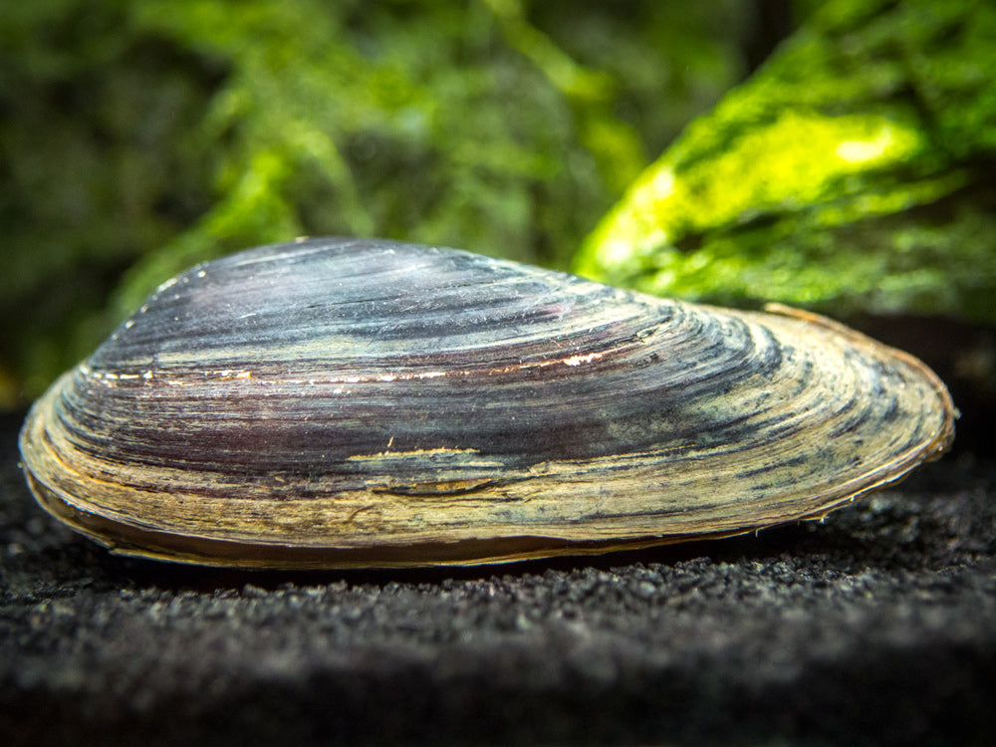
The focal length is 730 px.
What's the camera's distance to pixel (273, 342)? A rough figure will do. Around 6 centimeters.
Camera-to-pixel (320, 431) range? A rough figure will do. Around 6 centimeters.
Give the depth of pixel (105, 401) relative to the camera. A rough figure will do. Around 6 centimeters.
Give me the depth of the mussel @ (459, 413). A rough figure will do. Around 6 centimeters.
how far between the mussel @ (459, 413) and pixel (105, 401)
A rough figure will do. Around 3 centimeters.
